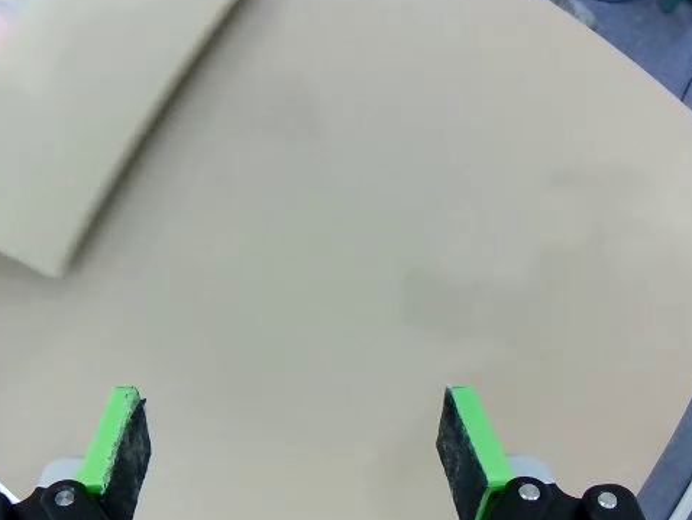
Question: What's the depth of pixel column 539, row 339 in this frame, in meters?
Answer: 0.367m

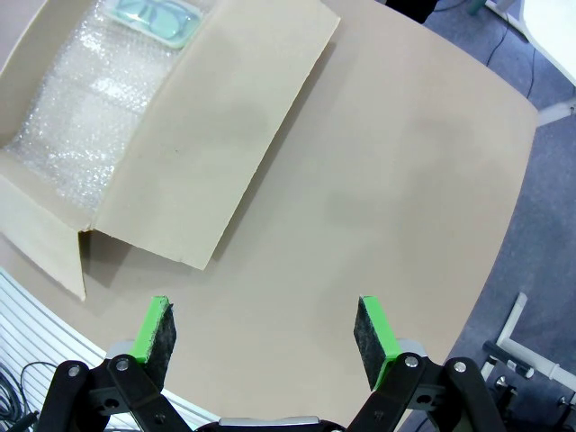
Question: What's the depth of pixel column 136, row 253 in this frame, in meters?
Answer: 0.371m

